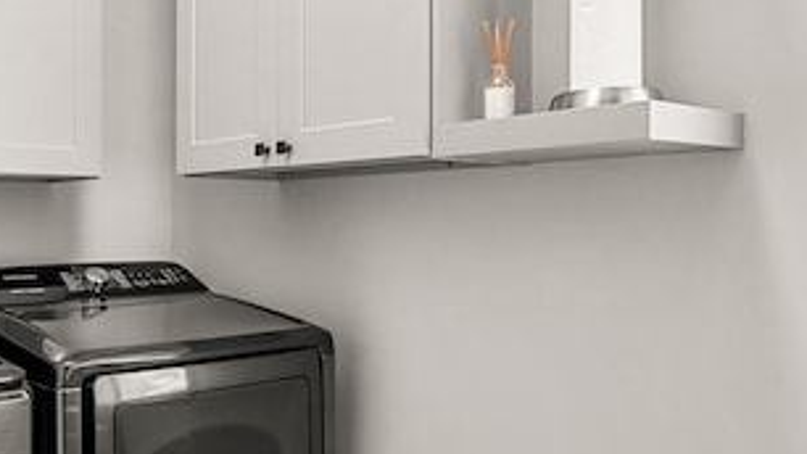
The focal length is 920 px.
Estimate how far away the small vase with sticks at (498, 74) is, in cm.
164.4
